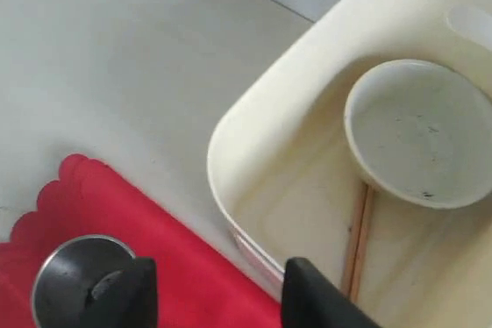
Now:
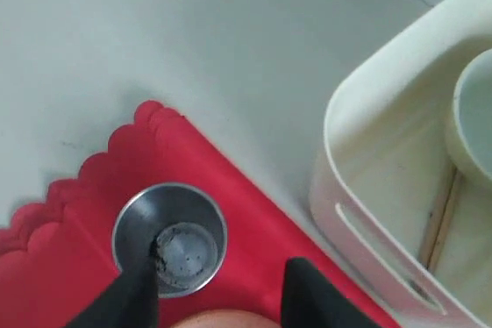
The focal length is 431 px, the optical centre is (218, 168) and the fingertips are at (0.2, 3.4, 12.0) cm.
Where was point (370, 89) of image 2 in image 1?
[260, 121]
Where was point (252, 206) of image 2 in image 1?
[180, 245]
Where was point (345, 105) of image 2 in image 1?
[236, 140]
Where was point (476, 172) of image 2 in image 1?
[376, 184]
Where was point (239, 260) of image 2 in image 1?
[171, 302]
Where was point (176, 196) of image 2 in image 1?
[97, 248]
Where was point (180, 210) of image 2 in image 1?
[106, 261]
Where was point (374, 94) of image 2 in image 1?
[267, 124]
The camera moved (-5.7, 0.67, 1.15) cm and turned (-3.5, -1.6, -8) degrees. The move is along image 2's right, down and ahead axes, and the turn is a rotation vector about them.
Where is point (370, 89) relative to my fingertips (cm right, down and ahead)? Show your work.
Match in image 1: (260, 121)
Lens distortion: small
With the camera's turn undone = (260, 121) rotated by (3.5, 1.6, 8) degrees = (281, 101)
Disparity in x = 281 - 370 = -89 px
Pixels from centre = 281 - 218 = 63 px
Depth = (focal length * move right - pixels from centre * move ahead) / disparity = (431 * (-5.7) - 63 * 1.15) / (-89) = (-2456.7 - 72.45) / (-89) = -2529.15 / (-89) = 28.4 cm
Right of the camera = (x - centre x) * depth / focal length = (370 - 218) * 28.4 / 431 = 10.0 cm
Down from the camera = (y - centre y) * depth / focal length = (89 - 168) * 28.4 / 431 = -5.2 cm
From the fingertips = (right, down, depth) - fingertips = (10.0, -5.2, 28.4) - (0.2, 3.4, 12.0) = (9.8, -8.6, 16.4) cm
Is that point where the fingertips would close? no
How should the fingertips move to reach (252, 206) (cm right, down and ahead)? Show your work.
Match in image 1: (180, 245)
Lens distortion: small
With the camera's turn undone = (180, 245) rotated by (3.5, 1.6, 8) degrees = (184, 213)
Disparity in x = 184 - 252 = -68 px
Pixels from centre = 184 - 218 = -34 px
Depth = (focal length * move right - pixels from centre * move ahead) / disparity = (431 * (-5.7) - (-34) * 1.15) / (-68) = (-2456.7 - (-39.1)) / (-68) = -2417.6 / (-68) = 35.6 cm
Right of the camera = (x - centre x) * depth / focal length = (252 - 218) * 35.6 / 431 = 2.8 cm
Down from the camera = (y - centre y) * depth / focal length = (206 - 168) * 35.6 / 431 = 3.1 cm
From the fingertips = (right, down, depth) - fingertips = (2.8, 3.1, 35.6) - (0.2, 3.4, 12.0) = (2.6, -0.3, 23.6) cm
Is that point where the fingertips would close? no
